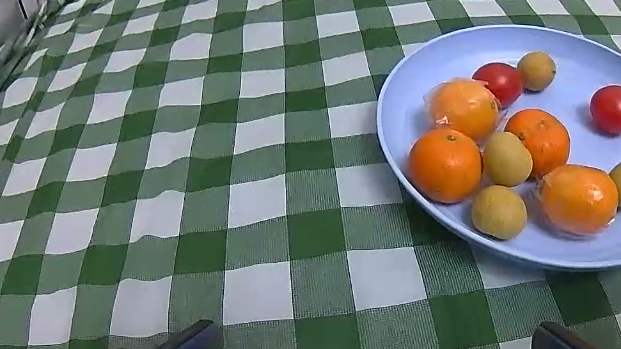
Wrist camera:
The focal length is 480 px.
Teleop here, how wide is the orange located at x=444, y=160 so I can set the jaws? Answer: 3.8 cm
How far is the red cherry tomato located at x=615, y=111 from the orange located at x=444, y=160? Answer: 12.7 cm
